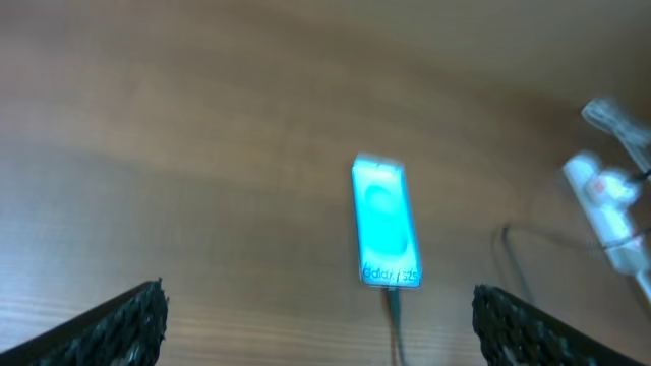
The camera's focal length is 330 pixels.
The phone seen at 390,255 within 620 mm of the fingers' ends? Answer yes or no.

Yes

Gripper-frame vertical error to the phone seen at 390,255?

Down: 147 mm

